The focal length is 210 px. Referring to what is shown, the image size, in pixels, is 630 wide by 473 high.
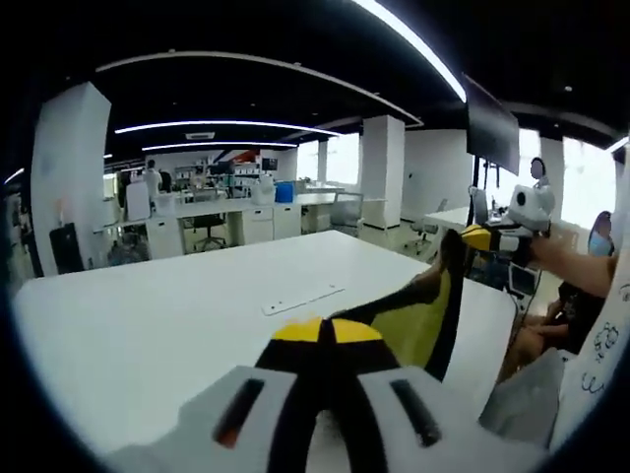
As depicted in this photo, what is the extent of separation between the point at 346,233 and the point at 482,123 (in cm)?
236.8

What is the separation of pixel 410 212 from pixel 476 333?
5.265 metres

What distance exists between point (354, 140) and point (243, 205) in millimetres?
4463

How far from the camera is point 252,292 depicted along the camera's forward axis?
65.4cm

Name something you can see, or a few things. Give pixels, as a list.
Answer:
- bare forearm [582,268]
- garment [418,316]

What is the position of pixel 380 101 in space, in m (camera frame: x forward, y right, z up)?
(3.393, 1.107, 2.579)

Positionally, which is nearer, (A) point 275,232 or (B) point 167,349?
(B) point 167,349

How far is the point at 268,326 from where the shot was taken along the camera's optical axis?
0.498m

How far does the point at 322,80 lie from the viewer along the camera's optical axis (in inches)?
112.24

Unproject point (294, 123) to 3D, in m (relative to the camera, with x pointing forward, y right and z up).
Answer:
(5.154, -0.809, 2.998)

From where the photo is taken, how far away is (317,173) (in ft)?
19.762

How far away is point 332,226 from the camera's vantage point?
299.0 centimetres

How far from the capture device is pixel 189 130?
14.460 feet

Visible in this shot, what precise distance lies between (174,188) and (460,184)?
281.84 inches

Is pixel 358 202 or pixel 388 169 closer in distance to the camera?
pixel 358 202

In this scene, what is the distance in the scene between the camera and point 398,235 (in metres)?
4.337

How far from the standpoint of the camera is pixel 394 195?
463.5 centimetres

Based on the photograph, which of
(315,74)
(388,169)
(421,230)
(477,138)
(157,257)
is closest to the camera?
(477,138)
